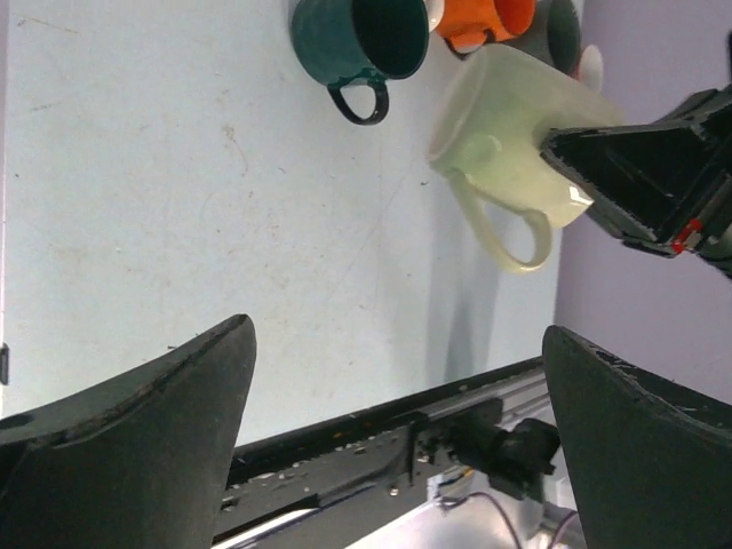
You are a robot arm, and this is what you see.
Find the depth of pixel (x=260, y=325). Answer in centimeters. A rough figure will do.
Roughly 44 centimeters.
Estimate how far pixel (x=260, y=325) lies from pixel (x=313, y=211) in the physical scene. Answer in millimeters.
Roughly 115 millimeters.
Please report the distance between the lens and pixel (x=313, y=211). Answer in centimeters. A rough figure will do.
Roughly 46 centimeters.
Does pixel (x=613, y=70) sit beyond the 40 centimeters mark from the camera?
Yes.
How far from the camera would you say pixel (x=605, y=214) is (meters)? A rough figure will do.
Roughly 0.27 meters.
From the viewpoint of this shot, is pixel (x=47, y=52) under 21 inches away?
Yes.
